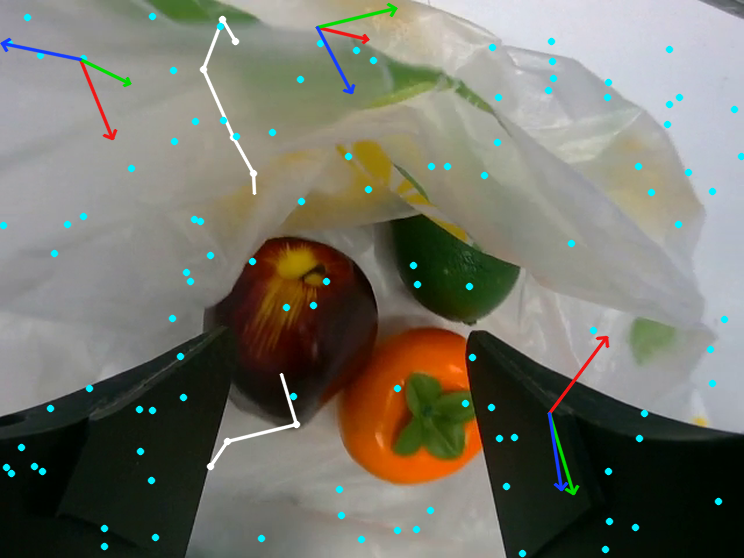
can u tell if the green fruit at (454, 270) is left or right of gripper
To grasp the green fruit at (454, 270), the jaws have to slide right.
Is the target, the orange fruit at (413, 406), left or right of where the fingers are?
The lateral correction needed for the orange fruit at (413, 406) is to the right.
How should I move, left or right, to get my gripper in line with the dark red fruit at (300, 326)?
To line up with the dark red fruit at (300, 326), the gripper must shift left.
